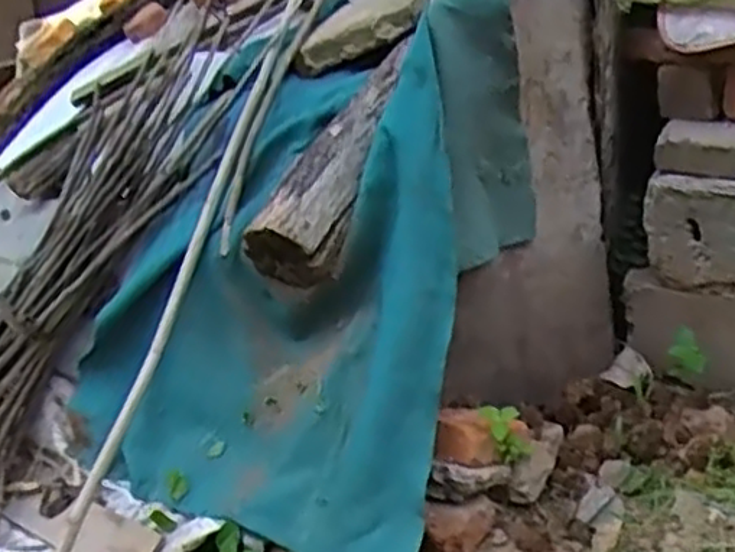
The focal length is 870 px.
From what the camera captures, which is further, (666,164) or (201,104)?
(201,104)

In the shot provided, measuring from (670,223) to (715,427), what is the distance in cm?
33.9

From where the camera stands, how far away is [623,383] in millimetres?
1503

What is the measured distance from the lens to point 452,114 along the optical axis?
124.8 centimetres

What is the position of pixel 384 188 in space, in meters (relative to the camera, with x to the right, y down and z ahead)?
(0.026, -0.133, 1.315)

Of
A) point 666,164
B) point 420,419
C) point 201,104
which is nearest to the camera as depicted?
point 420,419

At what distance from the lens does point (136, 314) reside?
1470mm

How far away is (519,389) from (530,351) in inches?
2.71

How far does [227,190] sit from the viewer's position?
1458 millimetres

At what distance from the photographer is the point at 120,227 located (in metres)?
1.519

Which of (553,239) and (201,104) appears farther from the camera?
(201,104)

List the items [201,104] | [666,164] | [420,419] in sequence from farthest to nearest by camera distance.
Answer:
[201,104], [666,164], [420,419]

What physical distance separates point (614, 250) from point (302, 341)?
614 mm

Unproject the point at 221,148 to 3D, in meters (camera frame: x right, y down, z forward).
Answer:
(-0.277, -0.243, 1.654)

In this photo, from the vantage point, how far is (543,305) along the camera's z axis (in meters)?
1.463

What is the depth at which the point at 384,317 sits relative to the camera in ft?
4.231

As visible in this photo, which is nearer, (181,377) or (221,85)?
(181,377)

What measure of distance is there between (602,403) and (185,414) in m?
0.693

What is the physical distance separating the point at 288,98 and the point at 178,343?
51.3cm

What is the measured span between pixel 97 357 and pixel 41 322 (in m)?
0.116

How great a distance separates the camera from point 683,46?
4.300 ft

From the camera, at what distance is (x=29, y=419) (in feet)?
4.857

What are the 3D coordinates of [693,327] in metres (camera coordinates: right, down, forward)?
(0.566, 0.089, 1.488)
